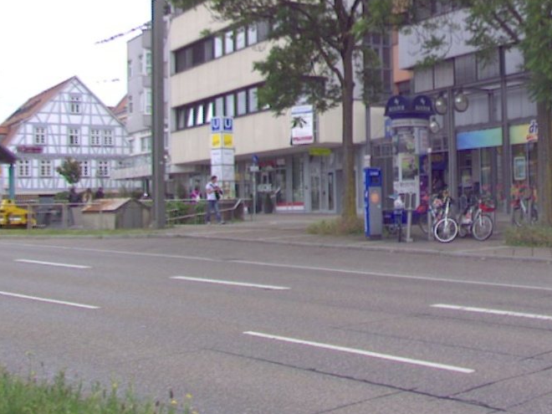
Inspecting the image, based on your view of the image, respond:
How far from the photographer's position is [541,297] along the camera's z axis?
456 inches

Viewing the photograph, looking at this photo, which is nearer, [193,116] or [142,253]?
[142,253]

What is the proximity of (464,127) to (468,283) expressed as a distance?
24618 millimetres

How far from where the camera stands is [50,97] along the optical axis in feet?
254

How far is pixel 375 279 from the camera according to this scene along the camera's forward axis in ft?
48.3

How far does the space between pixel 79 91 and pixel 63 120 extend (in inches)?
114

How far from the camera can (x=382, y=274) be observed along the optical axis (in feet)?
52.0

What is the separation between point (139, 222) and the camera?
103 feet

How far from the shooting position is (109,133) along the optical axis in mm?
79729

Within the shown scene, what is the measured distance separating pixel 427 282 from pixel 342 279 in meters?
1.53

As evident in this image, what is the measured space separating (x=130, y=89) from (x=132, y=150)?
10514mm

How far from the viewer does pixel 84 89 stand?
78.6 m

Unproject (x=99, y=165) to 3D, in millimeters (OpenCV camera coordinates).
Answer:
(-15447, -3754, 79531)

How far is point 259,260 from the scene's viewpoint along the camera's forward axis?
19.7 meters

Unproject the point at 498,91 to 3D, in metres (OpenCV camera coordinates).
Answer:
(9.70, -4.91, 35.38)

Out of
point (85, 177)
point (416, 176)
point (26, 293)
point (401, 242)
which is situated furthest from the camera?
point (85, 177)

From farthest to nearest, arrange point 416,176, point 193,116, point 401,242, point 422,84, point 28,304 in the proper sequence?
point 193,116, point 422,84, point 416,176, point 401,242, point 28,304

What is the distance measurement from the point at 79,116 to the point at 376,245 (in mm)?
61772

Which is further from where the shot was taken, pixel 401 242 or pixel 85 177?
pixel 85 177

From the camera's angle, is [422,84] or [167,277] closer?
[167,277]

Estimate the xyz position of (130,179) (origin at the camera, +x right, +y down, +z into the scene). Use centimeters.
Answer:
(-1077, -211, 6686)

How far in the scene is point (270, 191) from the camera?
5192 centimetres

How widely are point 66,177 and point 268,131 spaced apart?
29.6 m
